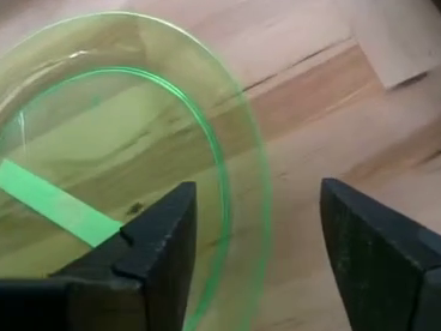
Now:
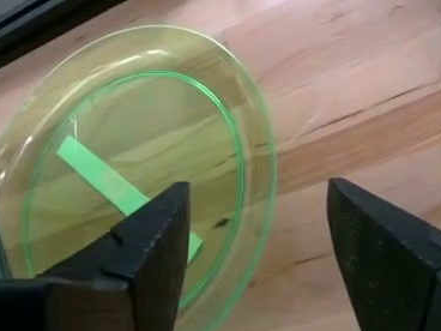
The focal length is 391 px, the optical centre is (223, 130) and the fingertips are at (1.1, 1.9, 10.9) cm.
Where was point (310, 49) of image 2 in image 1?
[221, 13]
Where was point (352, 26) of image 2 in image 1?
out of view
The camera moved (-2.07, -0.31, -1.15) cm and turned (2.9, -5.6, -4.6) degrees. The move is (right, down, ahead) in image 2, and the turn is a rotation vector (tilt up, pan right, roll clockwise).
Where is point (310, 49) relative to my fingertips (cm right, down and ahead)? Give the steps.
Match in image 1: (221, 13)
Lens distortion: small
Without the rotation = (221, 13) rotated by (-2.9, 5.6, 4.6) degrees = (268, 35)
Shift in x = 268 - 310 = -42 px
Pixels from centre = 268 - 223 = 45 px
Depth = (focal length * move right - pixels from centre * move ahead) / shift = (391 * (-2.07) - 45 * (-1.15)) / (-42) = (-809.37 - (-51.75)) / (-42) = -757.62 / (-42) = 18.0 cm
Right of the camera = (x - centre x) * depth / focal length = (310 - 223) * 18.0 / 391 = 4.0 cm
Down from the camera = (y - centre y) * depth / focal length = (49 - 130) * 18.0 / 391 = -3.7 cm
From the fingertips = (right, down, depth) - fingertips = (4.0, -3.7, 18.0) - (1.1, 1.9, 10.9) = (2.9, -5.6, 7.1) cm
Between the fingers? no
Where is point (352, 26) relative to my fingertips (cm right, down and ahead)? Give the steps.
Match in image 1: out of view, so can't triangulate
Depth ≈ 16.7 cm
Right of the camera = (x - centre x) * depth / focal length = (352 - 223) * 16.7 / 391 = 5.5 cm
Down from the camera = (y - centre y) * depth / focal length = (26 - 130) * 16.7 / 391 = -4.4 cm
From the fingertips = (right, down, depth) - fingertips = (5.5, -4.4, 16.7) - (1.1, 1.9, 10.9) = (4.4, -6.3, 5.8) cm
Between the fingers? no
